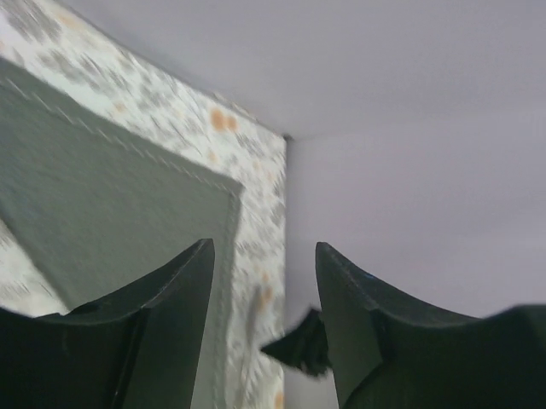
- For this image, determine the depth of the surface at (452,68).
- Looks like 48.7 centimetres.
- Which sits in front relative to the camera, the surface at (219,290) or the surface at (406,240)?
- The surface at (219,290) is closest.
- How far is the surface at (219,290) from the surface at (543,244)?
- The distance is about 56.9 centimetres.
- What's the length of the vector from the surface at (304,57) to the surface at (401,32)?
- They're about 12.7 centimetres apart.
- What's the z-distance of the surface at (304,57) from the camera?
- The depth is 46.7 centimetres.
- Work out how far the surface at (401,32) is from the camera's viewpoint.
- About 40.5 centimetres from the camera.
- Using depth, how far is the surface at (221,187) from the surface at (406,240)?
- Looks like 39.9 centimetres.
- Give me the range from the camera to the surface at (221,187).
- Depth: 56.8 centimetres.
